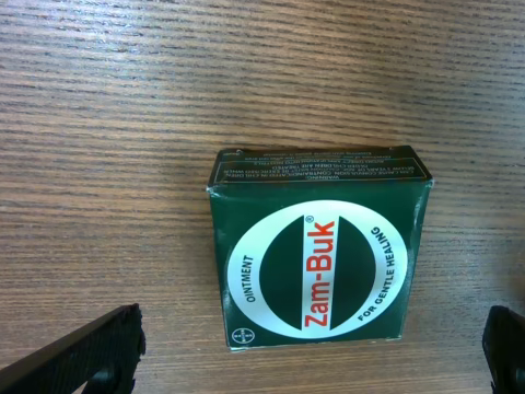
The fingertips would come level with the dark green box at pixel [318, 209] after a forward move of 1.7 cm.
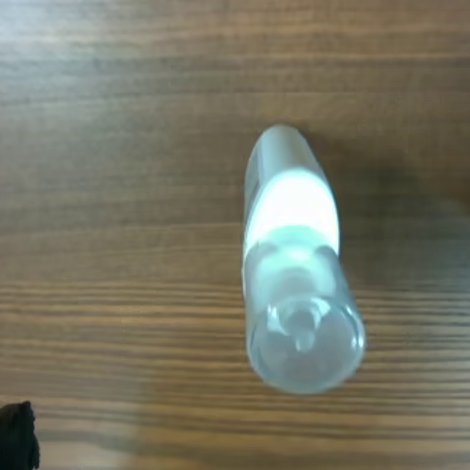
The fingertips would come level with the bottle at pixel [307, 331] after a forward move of 2.5 cm.
